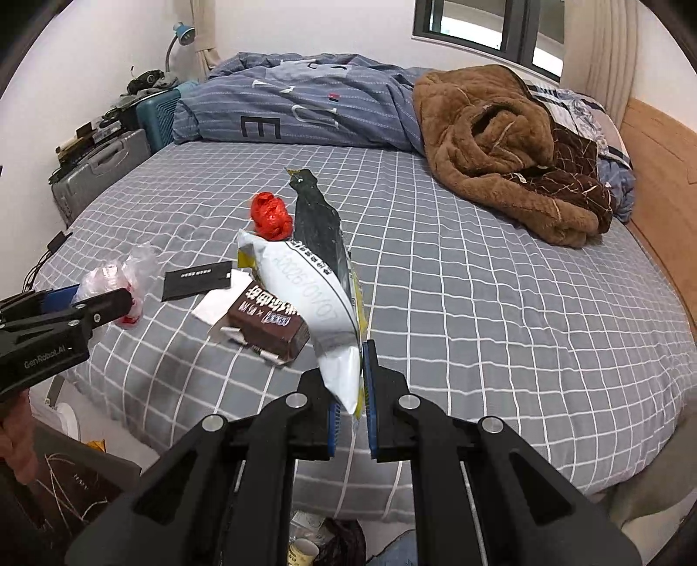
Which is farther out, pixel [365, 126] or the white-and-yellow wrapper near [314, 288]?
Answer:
pixel [365, 126]
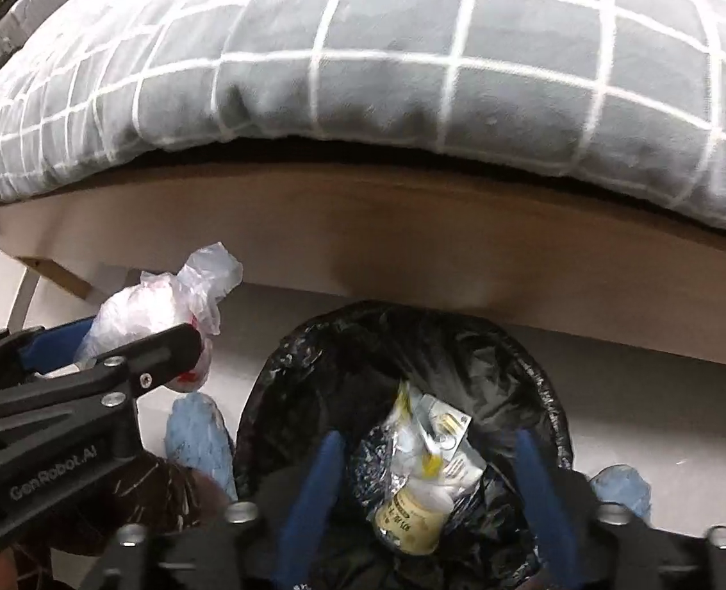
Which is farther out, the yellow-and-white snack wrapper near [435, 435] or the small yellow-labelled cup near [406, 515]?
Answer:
yellow-and-white snack wrapper
